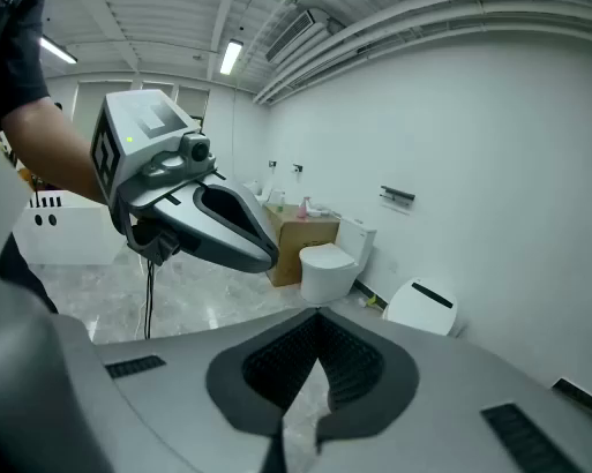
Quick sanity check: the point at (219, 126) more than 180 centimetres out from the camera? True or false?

True.

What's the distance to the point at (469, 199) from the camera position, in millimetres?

Around 851 millimetres.

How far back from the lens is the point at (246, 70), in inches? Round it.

Around 109 inches.

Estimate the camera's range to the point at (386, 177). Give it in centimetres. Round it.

Around 145 centimetres.

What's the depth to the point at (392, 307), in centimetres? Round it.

Around 90 centimetres.

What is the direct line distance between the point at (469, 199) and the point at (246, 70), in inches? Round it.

Around 173 inches.

